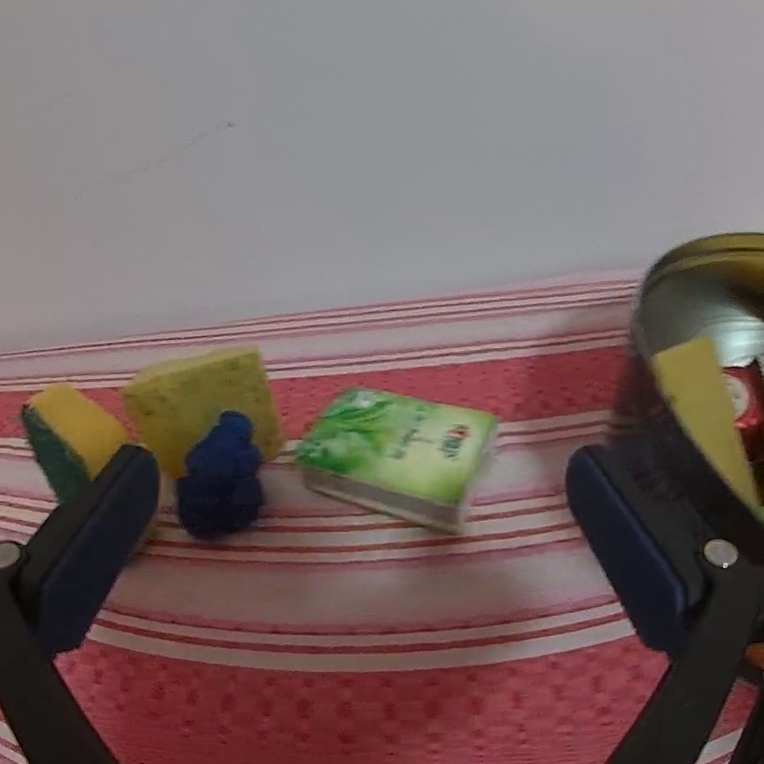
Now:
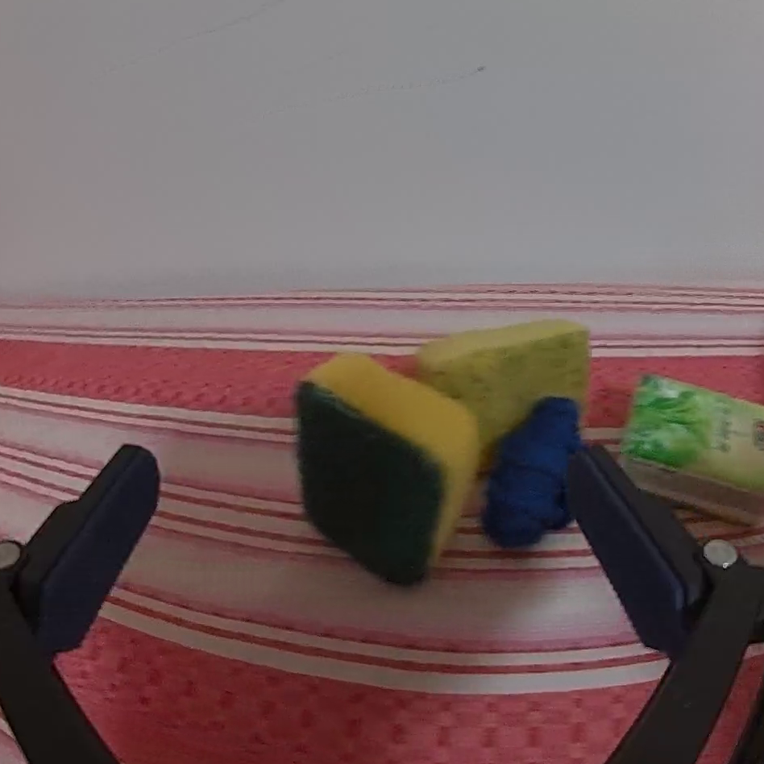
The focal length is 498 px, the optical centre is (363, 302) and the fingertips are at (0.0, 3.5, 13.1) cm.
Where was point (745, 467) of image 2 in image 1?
[421, 474]
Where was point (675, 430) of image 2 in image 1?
[351, 439]
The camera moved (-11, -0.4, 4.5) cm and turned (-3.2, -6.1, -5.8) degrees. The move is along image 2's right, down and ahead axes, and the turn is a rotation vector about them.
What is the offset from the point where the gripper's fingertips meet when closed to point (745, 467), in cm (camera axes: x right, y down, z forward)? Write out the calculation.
Match in image 1: (421, 474)
Lens distortion: too large to triangulate
Depth ~ 14.1 cm
Right of the camera ~ 14.6 cm
Down from the camera ~ 6.3 cm
Offset = (right, down, depth) - fingertips = (14.6, 6.3, 14.1) - (0.0, 3.5, 13.1) = (14.6, 2.8, 1.0) cm
Between the fingers? no
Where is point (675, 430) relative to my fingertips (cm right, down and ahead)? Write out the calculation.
Match in image 1: (351, 439)
Lens distortion: too large to triangulate
Depth ~ 16.1 cm
Right of the camera ~ 12.1 cm
Down from the camera ~ 5.0 cm
Offset = (right, down, depth) - fingertips = (12.1, 5.0, 16.1) - (0.0, 3.5, 13.1) = (12.1, 1.5, 3.0) cm
Between the fingers? no
